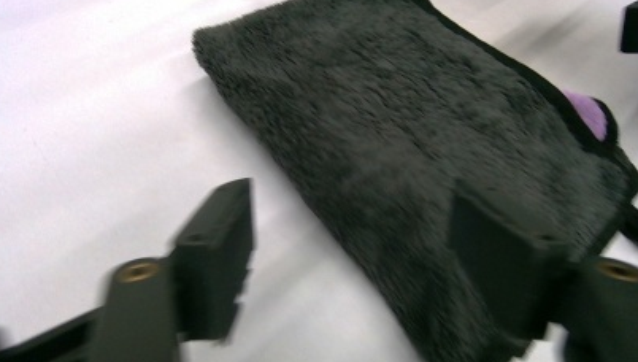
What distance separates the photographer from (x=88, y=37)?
0.195 metres

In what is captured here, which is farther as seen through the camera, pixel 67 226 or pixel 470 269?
pixel 67 226

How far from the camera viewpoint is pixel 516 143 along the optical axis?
0.564 ft

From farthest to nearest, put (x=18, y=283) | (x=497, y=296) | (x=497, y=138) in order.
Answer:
1. (x=497, y=138)
2. (x=18, y=283)
3. (x=497, y=296)

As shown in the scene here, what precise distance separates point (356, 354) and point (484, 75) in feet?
0.513

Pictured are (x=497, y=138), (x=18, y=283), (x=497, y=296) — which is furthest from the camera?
(x=497, y=138)

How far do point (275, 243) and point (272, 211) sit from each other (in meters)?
0.015

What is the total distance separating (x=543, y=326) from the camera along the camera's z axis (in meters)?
0.070

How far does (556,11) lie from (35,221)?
1.204 ft

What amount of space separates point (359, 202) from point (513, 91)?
109mm

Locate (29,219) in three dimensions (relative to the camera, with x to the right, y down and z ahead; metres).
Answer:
(-0.122, 0.016, 0.142)

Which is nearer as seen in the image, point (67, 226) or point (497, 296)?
point (497, 296)

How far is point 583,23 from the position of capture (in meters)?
0.271

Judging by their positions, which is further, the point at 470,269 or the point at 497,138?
the point at 497,138

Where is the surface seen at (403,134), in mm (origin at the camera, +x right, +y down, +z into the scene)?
(41, -23, 167)

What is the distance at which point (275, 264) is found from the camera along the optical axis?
0.484ft

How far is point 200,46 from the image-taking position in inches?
6.88

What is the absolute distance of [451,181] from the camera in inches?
6.10

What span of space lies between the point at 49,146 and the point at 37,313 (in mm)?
76

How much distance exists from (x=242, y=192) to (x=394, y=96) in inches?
4.55

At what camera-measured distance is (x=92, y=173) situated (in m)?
0.156

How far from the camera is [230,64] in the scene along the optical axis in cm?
17.2

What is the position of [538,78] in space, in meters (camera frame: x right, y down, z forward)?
(0.119, -0.056, 0.187)
